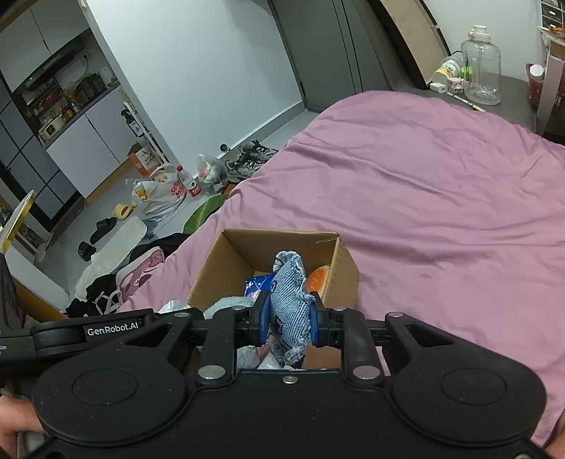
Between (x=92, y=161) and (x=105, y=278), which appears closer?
(x=105, y=278)

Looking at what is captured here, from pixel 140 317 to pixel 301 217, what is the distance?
0.301m

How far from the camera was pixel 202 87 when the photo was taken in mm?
1156

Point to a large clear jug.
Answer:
(482, 67)

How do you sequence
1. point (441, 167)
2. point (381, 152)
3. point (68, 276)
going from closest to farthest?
1. point (441, 167)
2. point (381, 152)
3. point (68, 276)

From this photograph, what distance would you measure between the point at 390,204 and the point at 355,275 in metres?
0.148

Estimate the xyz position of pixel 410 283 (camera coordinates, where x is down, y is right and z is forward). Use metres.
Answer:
(0.059, 0.141, 0.284)

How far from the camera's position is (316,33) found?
1103mm

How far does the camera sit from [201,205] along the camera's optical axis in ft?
4.247

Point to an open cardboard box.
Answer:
(226, 265)

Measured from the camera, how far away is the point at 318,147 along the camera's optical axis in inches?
19.53

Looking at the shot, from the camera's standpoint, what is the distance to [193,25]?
0.939 m

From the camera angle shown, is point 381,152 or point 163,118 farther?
point 163,118

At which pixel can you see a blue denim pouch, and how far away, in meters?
(288, 307), 0.123 meters

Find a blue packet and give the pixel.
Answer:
[256, 284]

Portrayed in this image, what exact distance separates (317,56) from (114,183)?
197.1 centimetres

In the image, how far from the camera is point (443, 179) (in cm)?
36.3

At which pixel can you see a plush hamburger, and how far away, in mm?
(318, 277), 284 mm

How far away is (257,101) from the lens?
4.616ft

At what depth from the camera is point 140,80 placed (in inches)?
36.64

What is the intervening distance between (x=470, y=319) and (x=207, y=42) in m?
1.470

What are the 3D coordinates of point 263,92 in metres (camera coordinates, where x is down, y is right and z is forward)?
(-0.830, -0.153, 1.402)

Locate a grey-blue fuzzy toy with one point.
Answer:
(228, 304)
